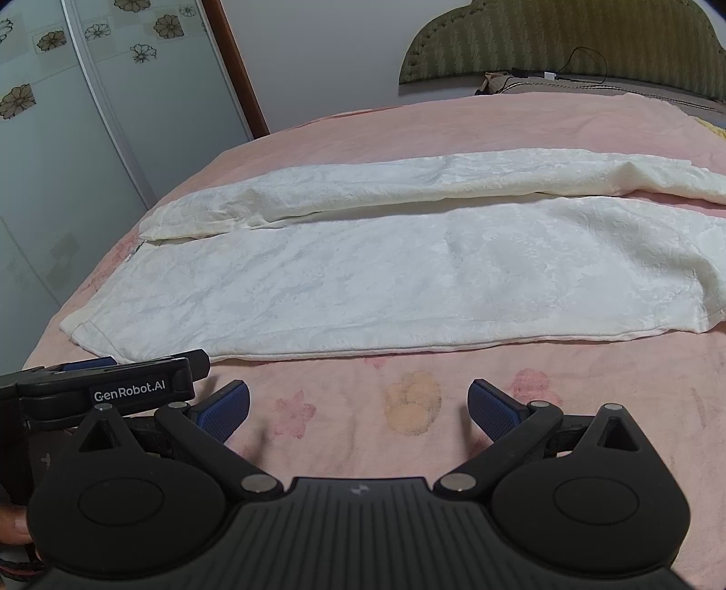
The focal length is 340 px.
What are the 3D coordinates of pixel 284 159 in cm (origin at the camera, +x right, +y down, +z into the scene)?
(-14.9, -28.2, 59.4)

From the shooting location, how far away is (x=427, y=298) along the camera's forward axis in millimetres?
227

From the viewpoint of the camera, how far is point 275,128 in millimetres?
1551

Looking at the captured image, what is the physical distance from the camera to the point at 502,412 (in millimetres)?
104

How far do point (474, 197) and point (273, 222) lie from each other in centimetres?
21.9

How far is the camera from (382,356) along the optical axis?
204 mm

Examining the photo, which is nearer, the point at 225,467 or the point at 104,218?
the point at 225,467

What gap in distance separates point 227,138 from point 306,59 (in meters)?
0.531

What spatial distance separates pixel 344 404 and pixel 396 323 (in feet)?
0.205

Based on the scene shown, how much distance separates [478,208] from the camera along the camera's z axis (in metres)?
0.291

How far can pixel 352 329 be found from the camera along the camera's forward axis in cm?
22.5

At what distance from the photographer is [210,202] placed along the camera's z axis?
0.418 m

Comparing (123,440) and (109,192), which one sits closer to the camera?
(123,440)

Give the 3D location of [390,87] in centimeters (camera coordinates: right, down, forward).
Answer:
(13.0, -98.9, 129.8)

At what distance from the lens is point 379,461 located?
0.156m

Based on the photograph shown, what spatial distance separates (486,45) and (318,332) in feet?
4.797

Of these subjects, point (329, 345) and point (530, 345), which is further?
point (329, 345)
